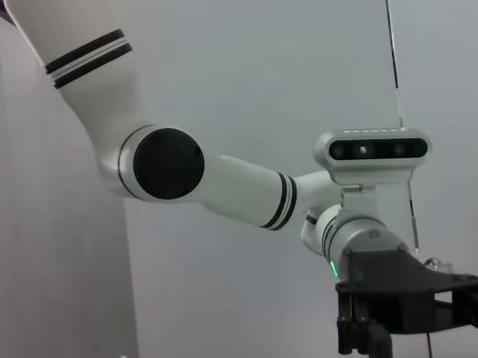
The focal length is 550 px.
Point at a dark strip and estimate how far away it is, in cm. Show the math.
Position in the image: (116, 53)
Edges: (55, 84), (131, 45)
Apparent size = sqrt((131 - 55)^2 + (84 - 45)^2) = 85 px
Real size ≈ 7.1 cm
Depth = focal length * real size / apparent size = 550 * 7.1 / 85 = 45.9 cm
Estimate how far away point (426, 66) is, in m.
0.745
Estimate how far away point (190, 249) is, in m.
0.759
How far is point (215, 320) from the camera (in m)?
0.753
